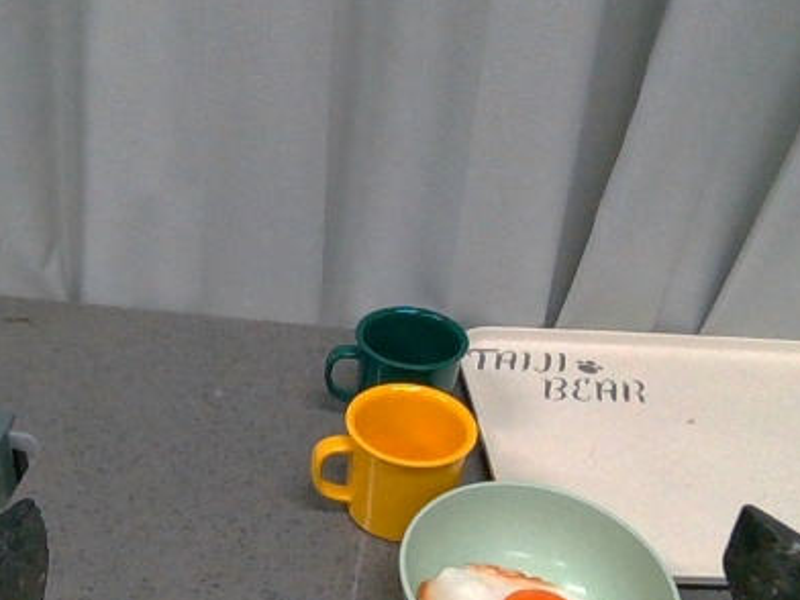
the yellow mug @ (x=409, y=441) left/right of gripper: right
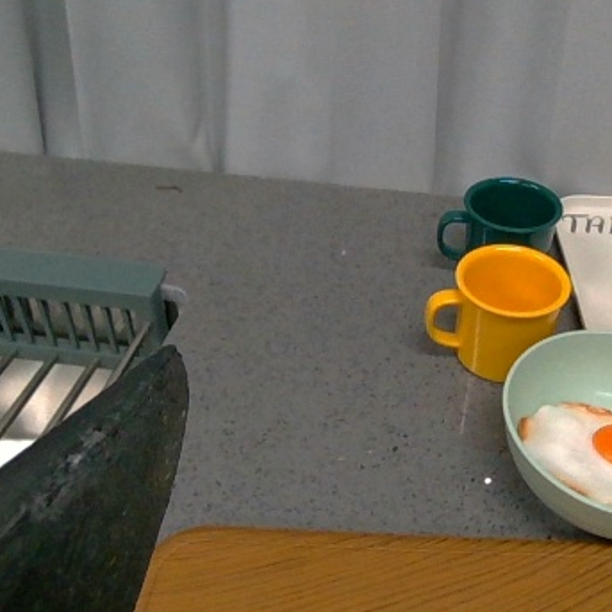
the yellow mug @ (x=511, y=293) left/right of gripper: right
